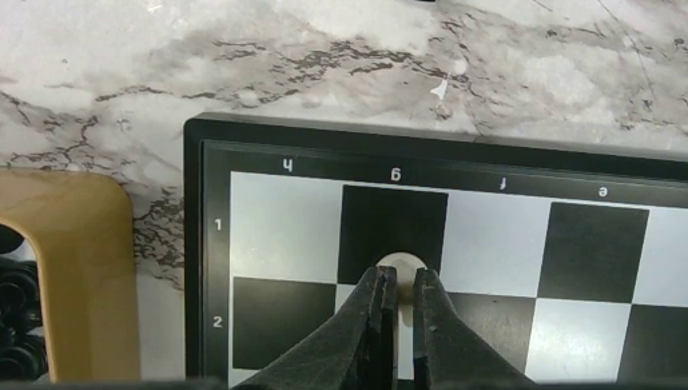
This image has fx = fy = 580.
The board at (605, 243) has a depth from the camera of 17.2 cm.
The image puts the tan-rimmed tin at (86, 271) at a depth of 16.9 cm.
The distance of the board at (605, 243) from the point at (652, 251) is about 1.6 cm.
